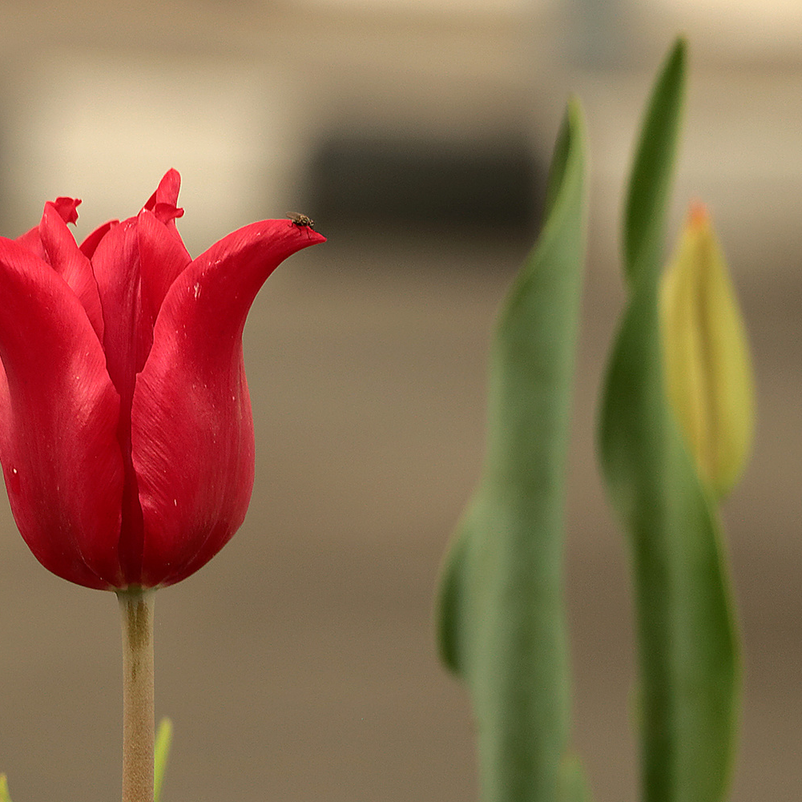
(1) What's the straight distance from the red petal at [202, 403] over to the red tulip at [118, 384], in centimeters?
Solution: From the red petal at [202, 403] to the red tulip at [118, 384] it is 1.6 centimeters.
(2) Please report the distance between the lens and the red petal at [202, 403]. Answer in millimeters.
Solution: The red petal at [202, 403] sits 336 millimeters from the camera.
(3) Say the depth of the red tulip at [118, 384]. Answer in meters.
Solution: The red tulip at [118, 384] lies at roughly 0.343 meters from the camera.
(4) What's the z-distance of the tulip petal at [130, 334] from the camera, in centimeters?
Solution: The depth of the tulip petal at [130, 334] is 34.3 centimeters.
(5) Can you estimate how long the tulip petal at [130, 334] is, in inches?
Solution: The real-world length of the tulip petal at [130, 334] comes to approximately 2.3 inches.
